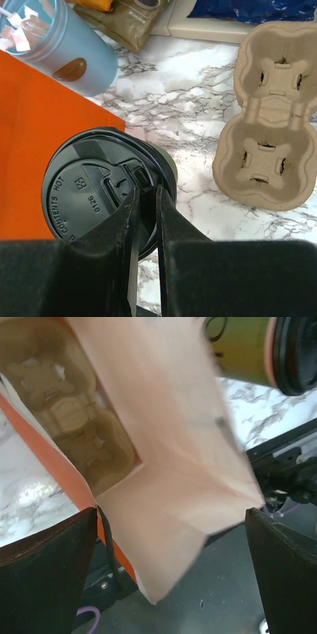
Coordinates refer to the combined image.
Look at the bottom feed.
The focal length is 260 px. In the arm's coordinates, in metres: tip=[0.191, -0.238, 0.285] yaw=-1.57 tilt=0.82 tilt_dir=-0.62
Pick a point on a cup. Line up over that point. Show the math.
Cup: pixel (247, 347)
Where the gripper would land: (84, 458)
Error right in the picture: about 0.101 m
Error up in the picture: about 0.110 m
Picture right, in the arm's axes = (cos(yaw), sin(yaw)) = (cos(-1.57), sin(-1.57)) = (0.001, -1.000)
Picture up, in the arm's axes = (-sin(yaw), cos(yaw)) = (1.000, 0.001)
Move = error right * picture right + error up * picture up = 0.101 * (0.001, -1.000) + 0.110 * (1.000, 0.001) = (0.110, -0.101) m
New position = tip + move = (0.191, -0.238) + (0.110, -0.101) = (0.301, -0.339) m
Length of the move = sqrt(0.110^2 + (-0.101)^2) = 0.149 m
Already lined up (within 0.02 m)? 0.149 >= 0.02, so no
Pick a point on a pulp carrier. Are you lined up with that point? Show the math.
Pulp carrier: pixel (63, 416)
Where the gripper would land: (84, 458)
Error right in the picture: about -0.024 m
Error up in the picture: about 0.055 m
Picture right, in the arm's axes = (cos(yaw), sin(yaw)) = (cos(-1.57), sin(-1.57)) = (0.001, -1.000)
Picture up, in the arm's axes = (-sin(yaw), cos(yaw)) = (1.000, 0.001)
Move = error right * picture right + error up * picture up = -0.024 * (0.001, -1.000) + 0.055 * (1.000, 0.001) = (0.055, 0.024) m
New position = tip + move = (0.191, -0.238) + (0.055, 0.024) = (0.246, -0.214) m
Length of the move = sqrt(0.055^2 + 0.024^2) = 0.060 m
Lined up (within 0.02 m)? 0.060 >= 0.02, so no
